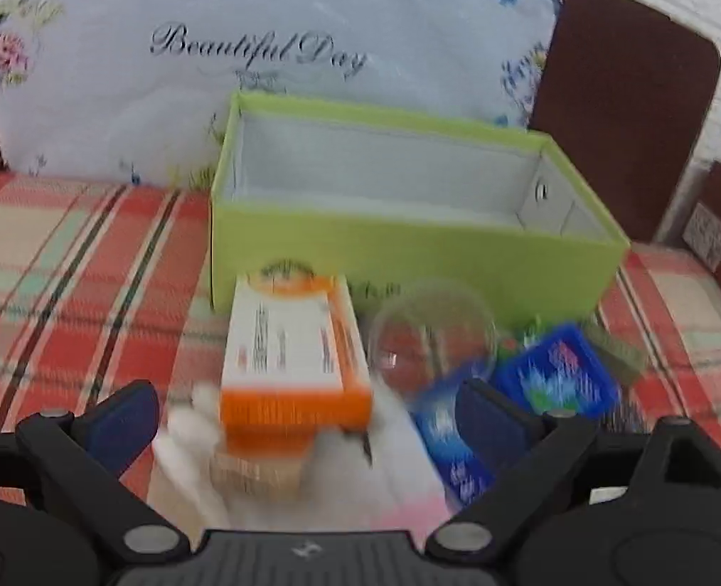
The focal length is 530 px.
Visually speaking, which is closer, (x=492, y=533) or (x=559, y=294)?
(x=492, y=533)

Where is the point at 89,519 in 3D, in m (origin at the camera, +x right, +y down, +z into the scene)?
(-0.036, 0.032, 0.061)

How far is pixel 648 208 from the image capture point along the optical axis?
0.511 m

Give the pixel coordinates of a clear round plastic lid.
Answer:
[431, 331]

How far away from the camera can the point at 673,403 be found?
1.158 ft

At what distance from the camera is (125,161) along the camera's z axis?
0.427 meters

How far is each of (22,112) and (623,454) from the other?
489 mm

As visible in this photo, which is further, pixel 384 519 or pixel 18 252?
pixel 18 252

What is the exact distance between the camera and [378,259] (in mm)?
314

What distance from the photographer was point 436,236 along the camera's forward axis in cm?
30.6

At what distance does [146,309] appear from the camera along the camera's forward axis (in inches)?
12.60

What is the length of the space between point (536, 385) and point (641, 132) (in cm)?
33.4

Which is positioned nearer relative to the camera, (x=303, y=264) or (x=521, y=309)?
(x=303, y=264)

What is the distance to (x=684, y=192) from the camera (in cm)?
52.6

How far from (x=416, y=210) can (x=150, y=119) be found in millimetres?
244

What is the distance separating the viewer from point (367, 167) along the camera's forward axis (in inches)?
17.32

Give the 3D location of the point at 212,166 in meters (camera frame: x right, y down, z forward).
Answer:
(-0.129, -0.110, 0.440)

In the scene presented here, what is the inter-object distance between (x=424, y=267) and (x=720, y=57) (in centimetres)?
40.7
